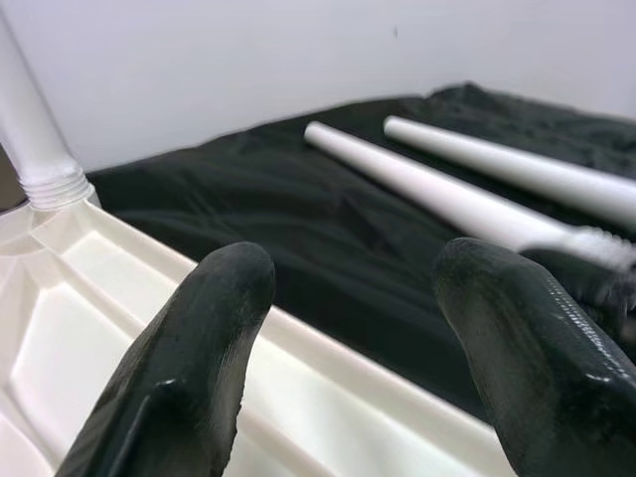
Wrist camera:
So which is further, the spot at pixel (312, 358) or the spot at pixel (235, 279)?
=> The spot at pixel (312, 358).
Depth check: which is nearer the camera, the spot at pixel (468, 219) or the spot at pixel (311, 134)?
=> The spot at pixel (468, 219).
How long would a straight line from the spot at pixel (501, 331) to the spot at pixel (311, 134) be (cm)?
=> 49.8 cm.
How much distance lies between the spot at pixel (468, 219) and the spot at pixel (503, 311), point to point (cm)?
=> 28.8 cm.
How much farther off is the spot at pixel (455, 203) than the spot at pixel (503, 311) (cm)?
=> 28.5 cm.
